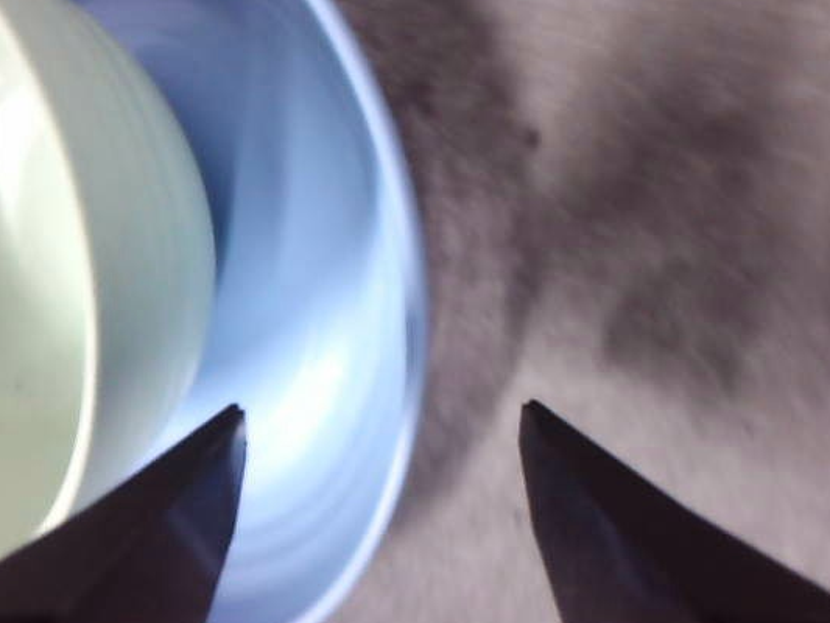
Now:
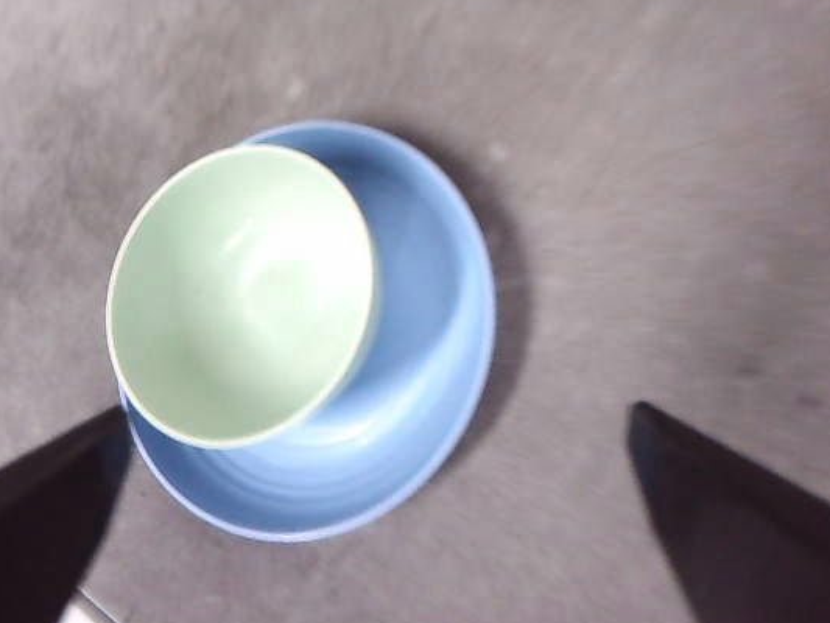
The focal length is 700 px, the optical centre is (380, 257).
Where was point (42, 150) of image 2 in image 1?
out of view
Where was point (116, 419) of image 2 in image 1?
on the gripper
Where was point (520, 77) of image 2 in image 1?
out of view
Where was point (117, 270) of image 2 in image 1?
out of view
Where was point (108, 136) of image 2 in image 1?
out of view
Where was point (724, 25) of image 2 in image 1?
out of view
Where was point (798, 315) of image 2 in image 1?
out of view
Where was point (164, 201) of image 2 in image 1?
out of view
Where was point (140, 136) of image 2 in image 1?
out of view
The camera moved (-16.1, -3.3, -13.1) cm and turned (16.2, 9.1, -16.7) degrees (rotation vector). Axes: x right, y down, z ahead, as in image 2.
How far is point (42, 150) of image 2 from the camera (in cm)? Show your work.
In image 1: out of view, so can't triangulate
Depth by eye: about 45.0 cm
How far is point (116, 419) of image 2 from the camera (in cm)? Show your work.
In image 1: it moves with the camera, so can't triangulate
Depth by eye: about 12.0 cm
